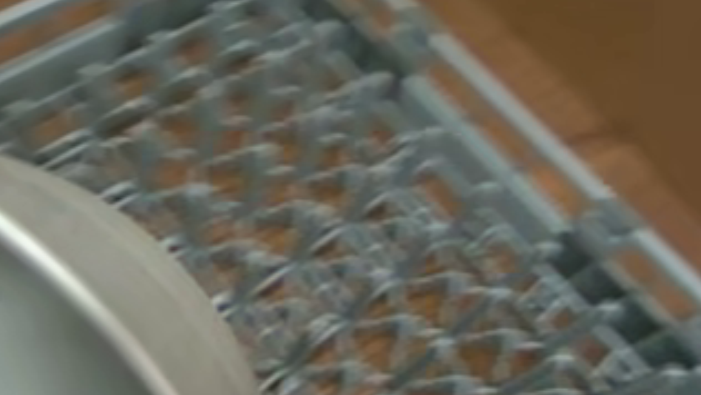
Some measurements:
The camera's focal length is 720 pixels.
1. Which of these is closer to the viewer: the point at column 613, row 258 or the point at column 653, row 152?
point at column 613, row 258
2. How far is the point at column 433, row 385 from the point at column 118, row 34, in metres? No need to be exact. Digits only.
0.32
3. What's farther from the viewpoint: the point at column 591, row 140 or the point at column 265, row 234?
point at column 591, row 140
